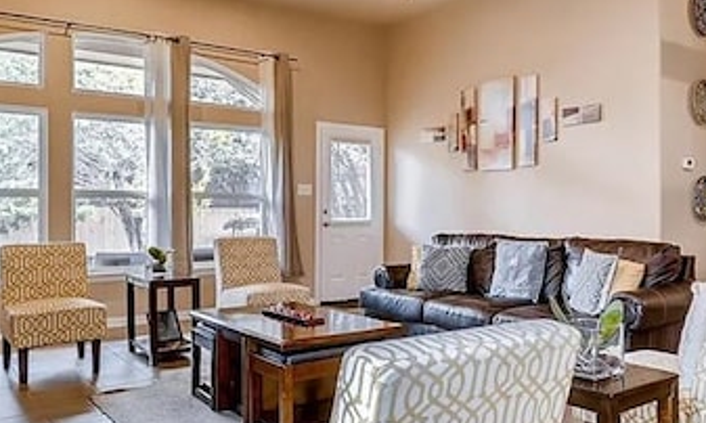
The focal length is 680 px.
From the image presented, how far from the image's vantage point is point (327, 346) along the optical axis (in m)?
3.39

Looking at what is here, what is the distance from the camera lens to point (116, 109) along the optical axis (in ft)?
21.7

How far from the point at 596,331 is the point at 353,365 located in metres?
1.05

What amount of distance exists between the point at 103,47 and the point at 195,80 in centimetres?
86

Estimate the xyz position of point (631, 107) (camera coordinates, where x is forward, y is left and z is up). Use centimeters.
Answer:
(538, -229, 85)

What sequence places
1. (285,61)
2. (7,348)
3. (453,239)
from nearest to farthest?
(7,348), (453,239), (285,61)

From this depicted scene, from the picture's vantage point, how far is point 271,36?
7.46 meters

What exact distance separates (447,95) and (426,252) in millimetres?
2336

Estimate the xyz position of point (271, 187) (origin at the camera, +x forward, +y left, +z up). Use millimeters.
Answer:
(7264, 822, 240)

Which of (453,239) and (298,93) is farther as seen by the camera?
(298,93)

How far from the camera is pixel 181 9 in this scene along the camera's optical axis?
6910mm

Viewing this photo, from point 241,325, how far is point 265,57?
416 centimetres

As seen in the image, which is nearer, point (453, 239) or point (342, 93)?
point (453, 239)

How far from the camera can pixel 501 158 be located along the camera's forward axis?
6577mm

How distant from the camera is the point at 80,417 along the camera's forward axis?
3779 mm

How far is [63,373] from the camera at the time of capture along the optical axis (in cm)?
479

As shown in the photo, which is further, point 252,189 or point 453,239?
point 252,189

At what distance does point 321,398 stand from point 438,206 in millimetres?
3961

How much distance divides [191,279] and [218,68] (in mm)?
2684

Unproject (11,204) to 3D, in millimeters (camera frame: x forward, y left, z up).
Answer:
(6211, 2881, 46)

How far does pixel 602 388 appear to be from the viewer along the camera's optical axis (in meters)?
1.80

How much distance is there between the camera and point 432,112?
7.55 meters

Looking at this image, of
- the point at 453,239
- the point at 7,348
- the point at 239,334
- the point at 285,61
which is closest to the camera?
the point at 239,334
